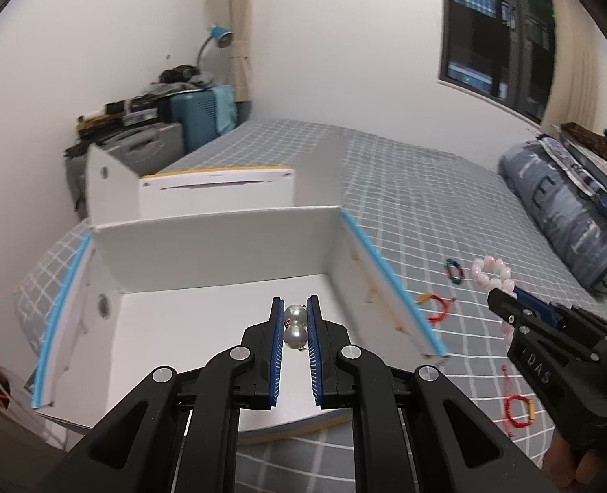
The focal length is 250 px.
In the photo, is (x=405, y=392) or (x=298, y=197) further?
(x=298, y=197)

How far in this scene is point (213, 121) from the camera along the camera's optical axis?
995 mm

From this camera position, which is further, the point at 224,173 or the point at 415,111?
the point at 415,111

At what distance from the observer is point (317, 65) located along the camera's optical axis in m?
1.02

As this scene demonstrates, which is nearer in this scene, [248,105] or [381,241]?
[381,241]

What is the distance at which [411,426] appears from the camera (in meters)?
0.06

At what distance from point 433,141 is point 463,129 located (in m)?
0.20

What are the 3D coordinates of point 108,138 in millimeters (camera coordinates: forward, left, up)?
(601, 662, 371)

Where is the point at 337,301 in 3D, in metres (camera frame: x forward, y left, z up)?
(0.354, -0.049, -0.080)

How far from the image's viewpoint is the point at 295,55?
1009 mm

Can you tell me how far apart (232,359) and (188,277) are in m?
0.29

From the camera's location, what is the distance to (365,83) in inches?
40.24

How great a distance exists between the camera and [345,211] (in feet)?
1.06

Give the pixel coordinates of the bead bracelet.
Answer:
(491,273)

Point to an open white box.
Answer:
(198, 256)

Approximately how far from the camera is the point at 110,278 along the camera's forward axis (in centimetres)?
26.7

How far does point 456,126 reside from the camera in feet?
3.30

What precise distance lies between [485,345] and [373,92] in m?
1.18

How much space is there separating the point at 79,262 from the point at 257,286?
24.7 centimetres
